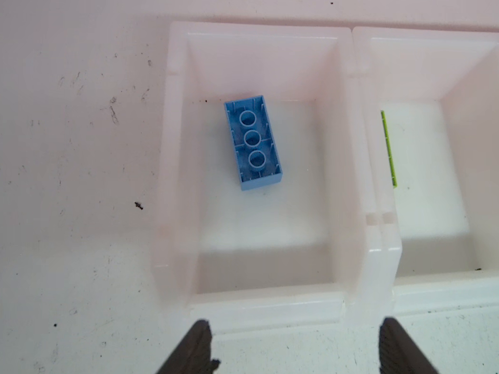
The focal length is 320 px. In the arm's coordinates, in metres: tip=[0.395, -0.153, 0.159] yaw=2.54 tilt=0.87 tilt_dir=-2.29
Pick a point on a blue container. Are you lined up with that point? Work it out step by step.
Blue container: pixel (266, 309)
Spot straight below the gripper: (266, 321)
Gap right in the image ≈ 0.000 m
Gap up in the image ≈ 0.006 m
Image right, in the arm's axes = (cos(yaw), sin(yaw)) = (cos(2.54), sin(2.54)) = (-0.824, 0.566)
Image up, in the arm's axes = (-sin(yaw), cos(yaw)) = (-0.566, -0.824)
Move = gap right × image right + gap up × image up = 0.000 × (-0.824, 0.566) + 0.006 × (-0.566, -0.824) = (-0.003, -0.005) m
New position = tip + move = (0.395, -0.153) + (-0.003, -0.005) = (0.392, -0.158) m
Distance to move = √((-0.003)² + (-0.005)²) = 0.006 m
Lined up (within 0.02 m)? 0.006 < 0.02, so yes
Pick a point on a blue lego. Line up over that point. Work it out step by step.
Blue lego: pixel (253, 143)
Spot straight below the gripper: (266, 321)
Gap right in the image ≈ -0.012 m
Gap up in the image ≈ 0.115 m
Image right, in the arm's axes = (cos(yaw), sin(yaw)) = (cos(2.54), sin(2.54)) = (-0.824, 0.566)
Image up, in the arm's axes = (-sin(yaw), cos(yaw)) = (-0.566, -0.824)
Move = gap right × image right + gap up × image up = -0.012 × (-0.824, 0.566) + 0.115 × (-0.566, -0.824) = (-0.055, -0.102) m
New position = tip + move = (0.395, -0.153) + (-0.055, -0.102) = (0.340, -0.255) m
Distance to move = √((-0.055)² + (-0.102)²) = 0.116 m
Lined up already (within 0.02 m)? 0.116 ≥ 0.02, so no
